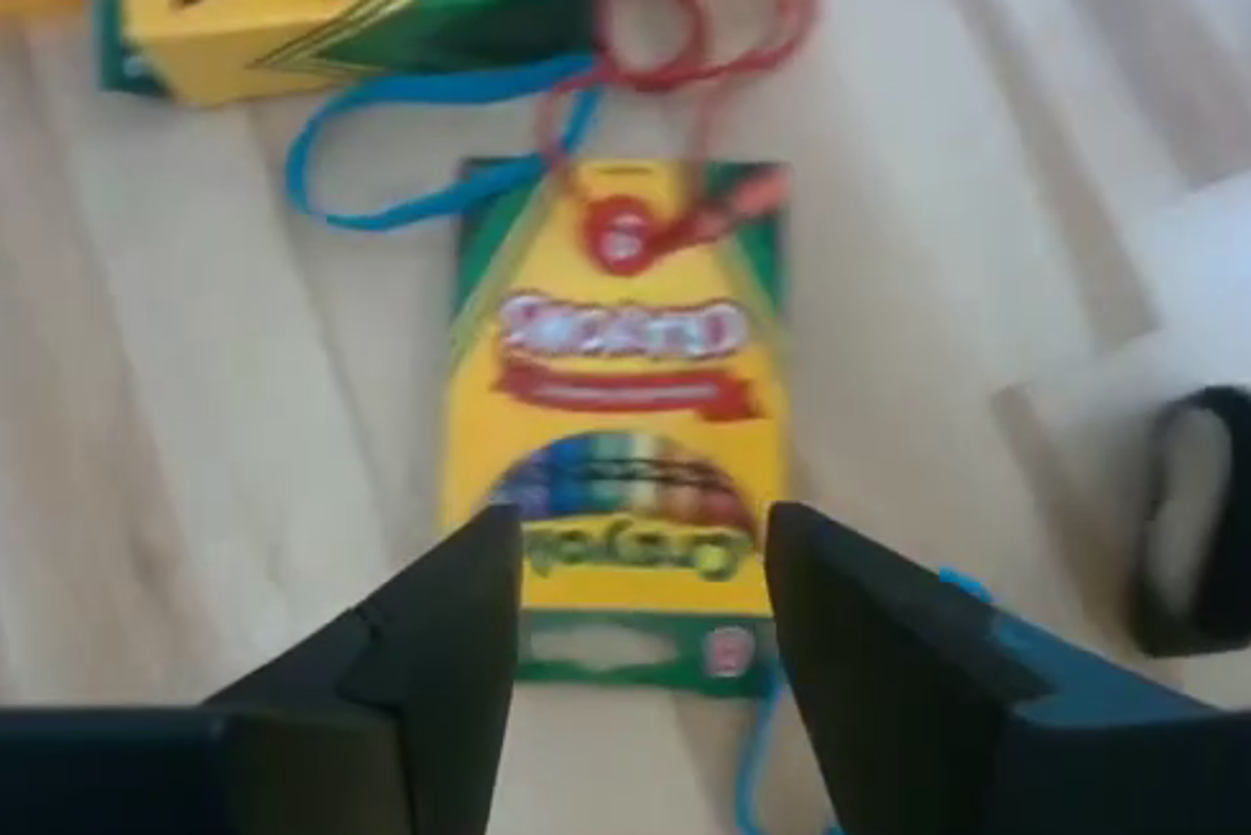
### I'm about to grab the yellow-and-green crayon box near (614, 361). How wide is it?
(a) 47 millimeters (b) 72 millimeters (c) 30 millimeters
(b) 72 millimeters

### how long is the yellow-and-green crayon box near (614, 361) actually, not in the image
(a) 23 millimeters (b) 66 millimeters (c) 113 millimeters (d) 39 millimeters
(c) 113 millimeters

